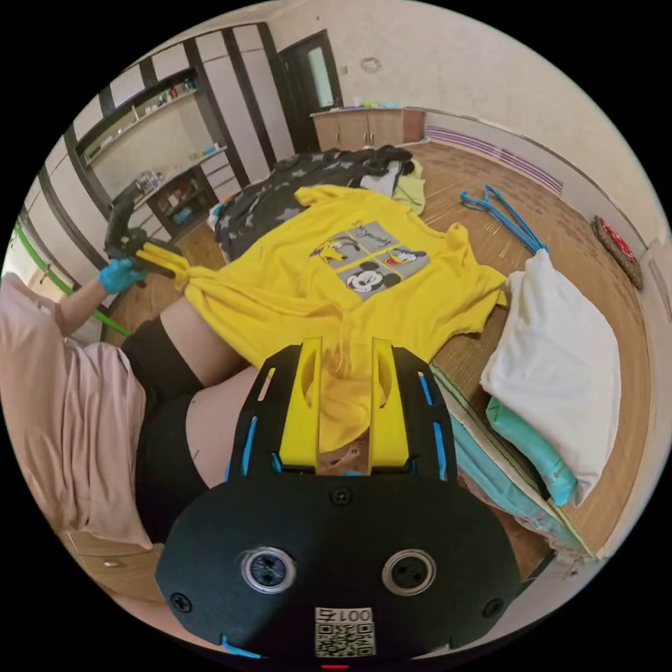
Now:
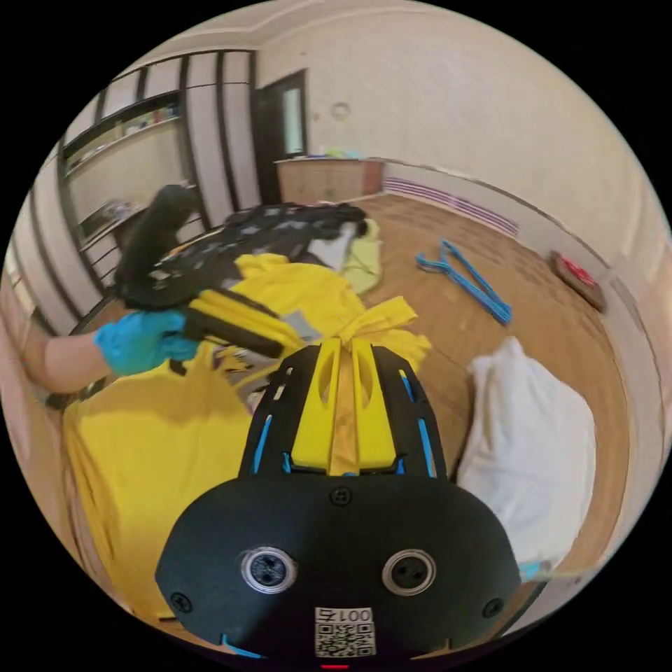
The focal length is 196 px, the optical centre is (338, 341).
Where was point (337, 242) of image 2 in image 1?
[385, 178]
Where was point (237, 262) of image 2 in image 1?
[296, 194]
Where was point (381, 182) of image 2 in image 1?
[423, 130]
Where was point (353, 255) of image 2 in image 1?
[399, 189]
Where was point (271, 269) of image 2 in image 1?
[328, 197]
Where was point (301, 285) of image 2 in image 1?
[356, 208]
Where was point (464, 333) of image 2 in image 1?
[503, 259]
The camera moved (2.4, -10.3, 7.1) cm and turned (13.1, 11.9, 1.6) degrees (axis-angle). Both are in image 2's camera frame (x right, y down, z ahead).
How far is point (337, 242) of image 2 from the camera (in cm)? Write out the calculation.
Same point in image 1: (385, 178)
Lens distortion: too large to triangulate
Depth by eye: about 53.2 cm
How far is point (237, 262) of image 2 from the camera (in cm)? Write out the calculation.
Same point in image 1: (296, 194)
Lens distortion: too large to triangulate
Depth by eye: about 43.1 cm
